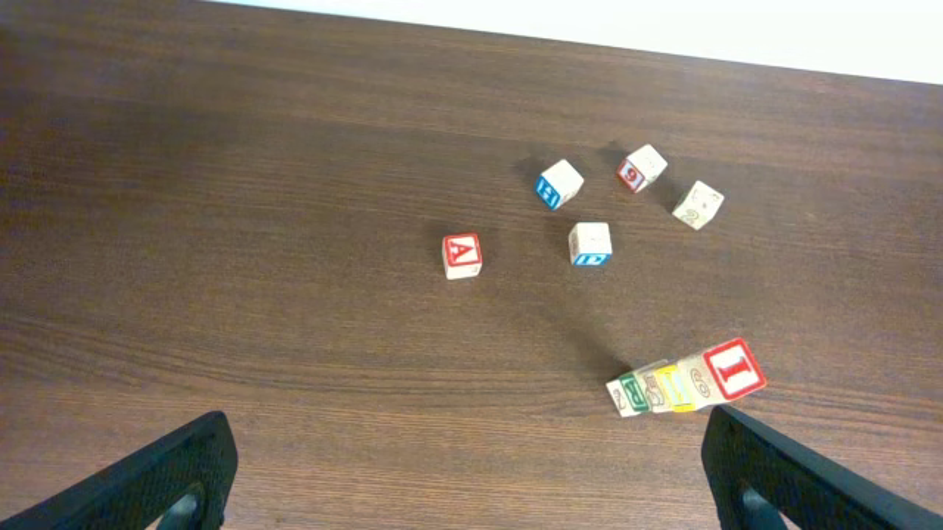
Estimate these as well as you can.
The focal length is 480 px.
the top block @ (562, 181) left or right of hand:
right
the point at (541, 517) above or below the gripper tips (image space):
below
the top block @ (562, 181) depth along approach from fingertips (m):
0.371
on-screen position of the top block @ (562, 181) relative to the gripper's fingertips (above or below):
above
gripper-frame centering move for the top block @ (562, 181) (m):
right 0.084, then down 0.055
